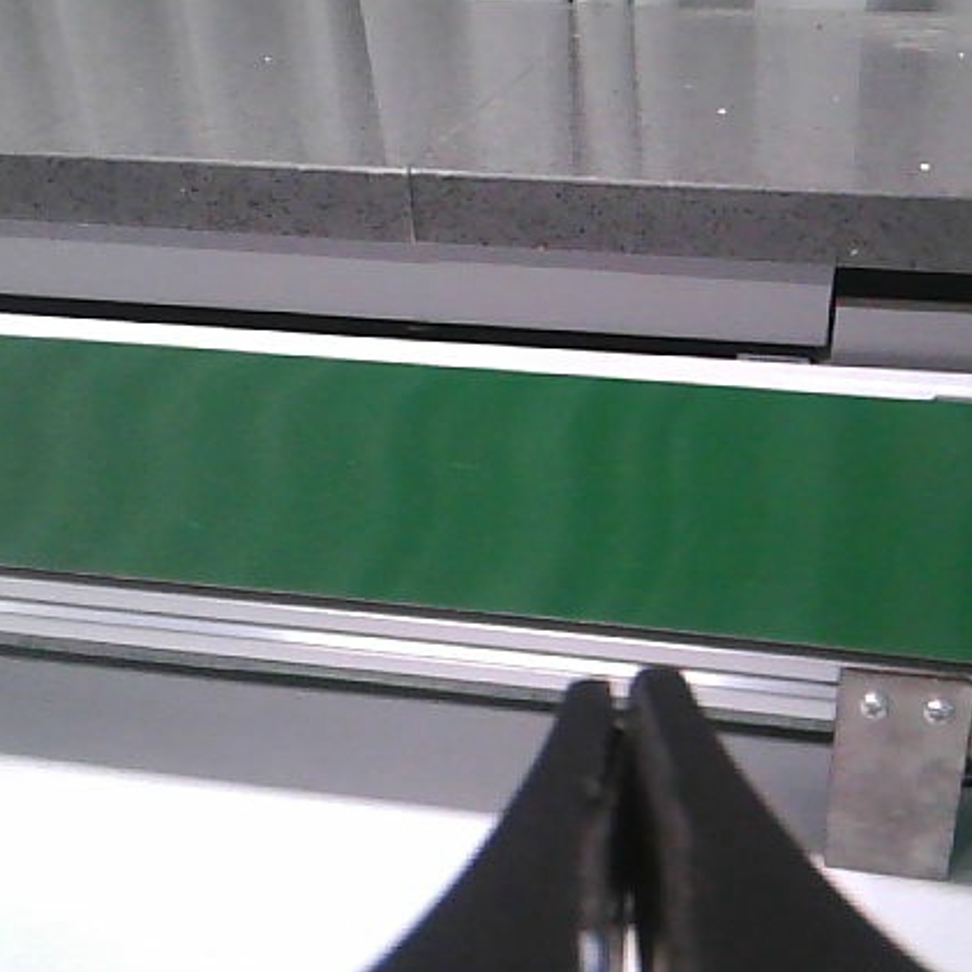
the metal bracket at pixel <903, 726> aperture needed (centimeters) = 3.3
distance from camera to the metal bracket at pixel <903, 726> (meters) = 0.291
